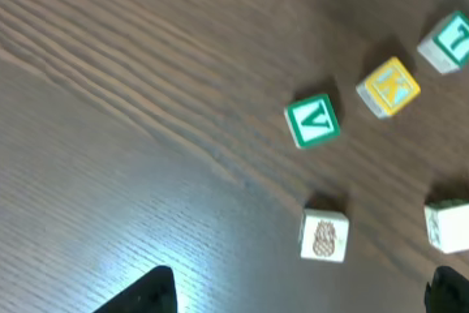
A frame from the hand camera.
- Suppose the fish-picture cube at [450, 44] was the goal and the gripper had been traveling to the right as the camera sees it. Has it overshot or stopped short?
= stopped short
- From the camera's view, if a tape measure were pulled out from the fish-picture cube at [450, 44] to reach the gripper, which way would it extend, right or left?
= left
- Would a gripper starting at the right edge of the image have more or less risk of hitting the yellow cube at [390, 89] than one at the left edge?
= more
